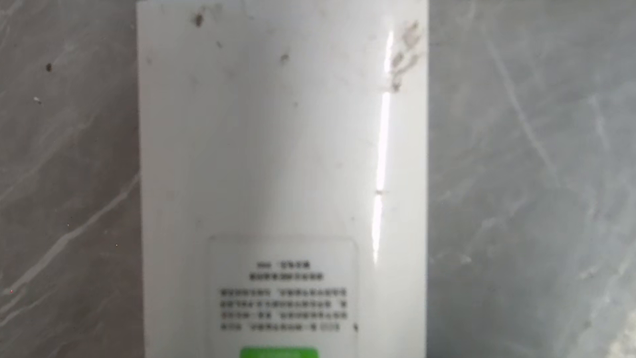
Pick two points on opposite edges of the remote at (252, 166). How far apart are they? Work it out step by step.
True span ≈ 5.4 cm
Edges: (140, 167), (427, 166)
Span in the image = √((427 − 140)² + (167 − 166)²) = 287 px
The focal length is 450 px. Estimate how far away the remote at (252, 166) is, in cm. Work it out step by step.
Depth = focal length × true span ÷ span in the image = 450 × 5.4 ÷ 287 = 8.5 cm
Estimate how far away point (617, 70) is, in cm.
8.3
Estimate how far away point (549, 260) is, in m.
0.088
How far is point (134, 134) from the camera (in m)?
0.121
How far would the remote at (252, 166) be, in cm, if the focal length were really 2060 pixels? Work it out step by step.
Depth = focal length × true span ÷ span in the image = 2060 × 5.4 ÷ 287 = 38.8 cm
